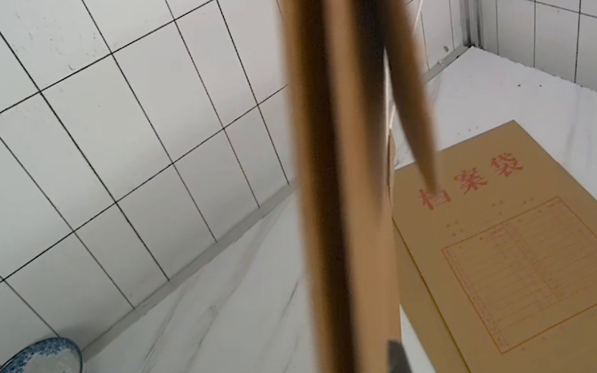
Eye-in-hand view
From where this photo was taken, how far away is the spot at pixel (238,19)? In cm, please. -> 60.5 cm
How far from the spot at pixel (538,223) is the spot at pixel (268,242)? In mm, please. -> 347 mm
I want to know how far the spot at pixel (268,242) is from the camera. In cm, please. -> 68.1 cm
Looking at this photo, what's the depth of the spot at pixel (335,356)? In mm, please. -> 51 mm
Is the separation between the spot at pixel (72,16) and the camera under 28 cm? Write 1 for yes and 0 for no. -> 0
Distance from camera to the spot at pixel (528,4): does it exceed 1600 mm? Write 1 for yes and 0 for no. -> 0
